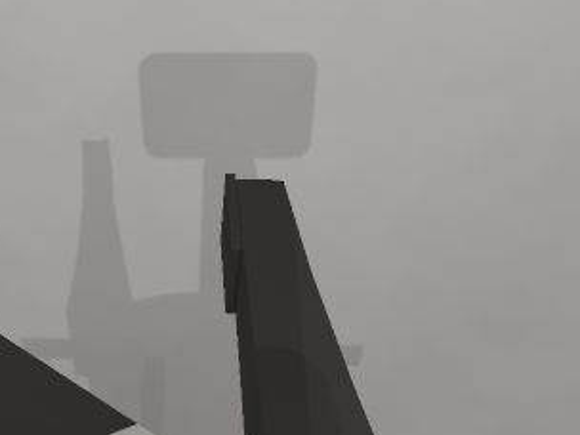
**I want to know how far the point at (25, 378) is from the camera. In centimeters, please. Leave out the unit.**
190.9

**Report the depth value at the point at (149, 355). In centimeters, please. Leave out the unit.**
33.2

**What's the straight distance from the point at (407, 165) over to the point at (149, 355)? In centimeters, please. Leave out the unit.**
15.2

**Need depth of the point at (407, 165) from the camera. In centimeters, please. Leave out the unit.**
25.8

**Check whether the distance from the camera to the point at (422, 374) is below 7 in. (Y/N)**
N

